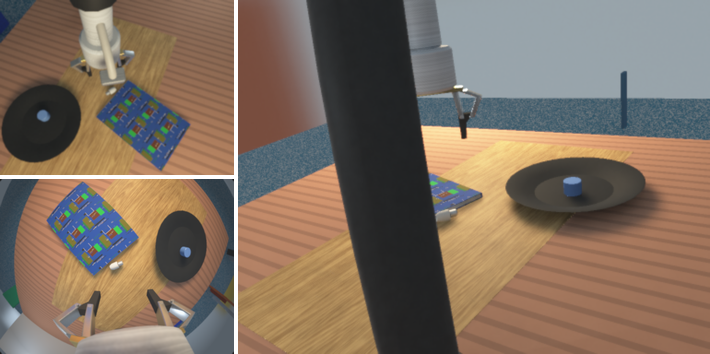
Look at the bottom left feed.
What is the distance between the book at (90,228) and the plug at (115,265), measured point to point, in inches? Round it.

5 inches

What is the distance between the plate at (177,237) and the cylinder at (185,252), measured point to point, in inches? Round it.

2 inches

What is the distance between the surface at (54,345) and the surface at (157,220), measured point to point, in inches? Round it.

37 inches

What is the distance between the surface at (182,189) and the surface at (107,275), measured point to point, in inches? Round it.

15 inches

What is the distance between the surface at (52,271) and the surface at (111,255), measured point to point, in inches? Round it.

8 inches

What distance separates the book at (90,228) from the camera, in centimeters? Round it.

21 centimeters

